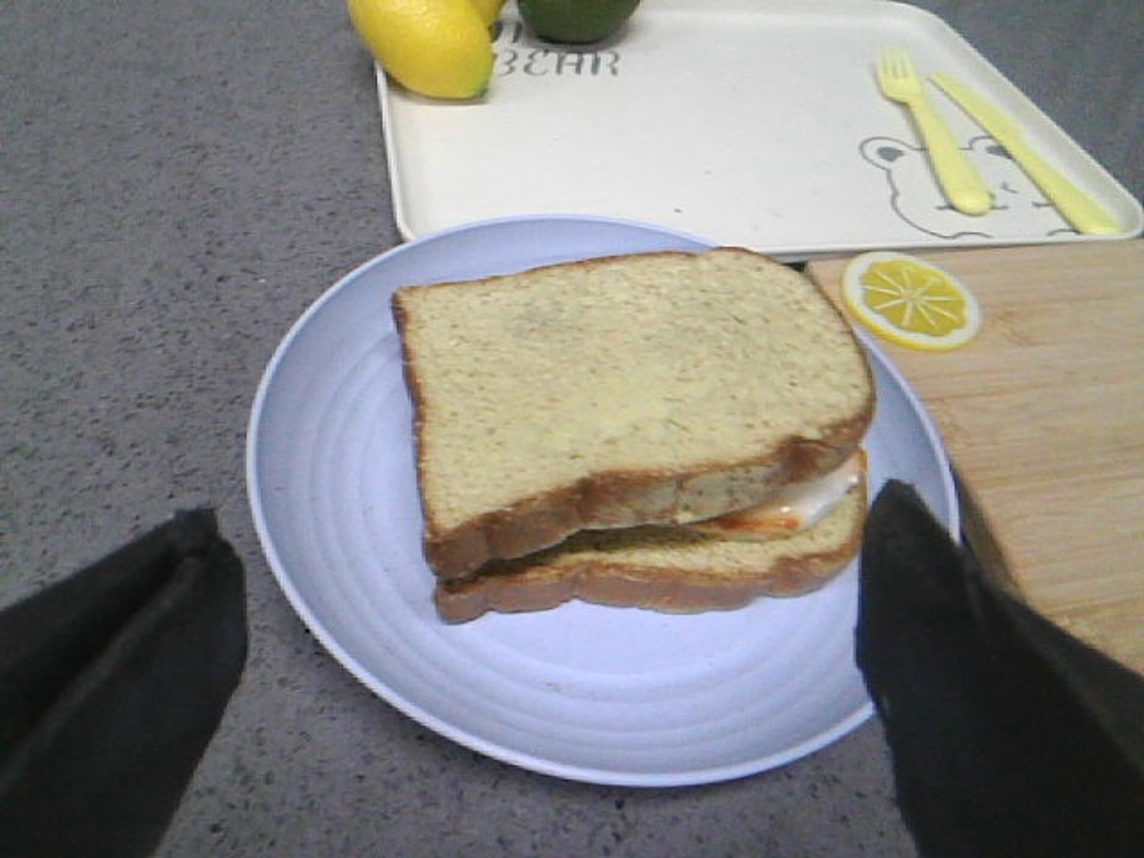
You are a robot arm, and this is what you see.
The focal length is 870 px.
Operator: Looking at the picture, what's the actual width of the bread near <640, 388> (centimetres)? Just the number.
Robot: 13.6
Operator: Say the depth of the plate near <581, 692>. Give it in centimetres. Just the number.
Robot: 25.0
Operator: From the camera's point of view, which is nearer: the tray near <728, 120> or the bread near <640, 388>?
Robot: bread
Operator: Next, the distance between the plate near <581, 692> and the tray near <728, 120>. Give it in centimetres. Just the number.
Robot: 34.6
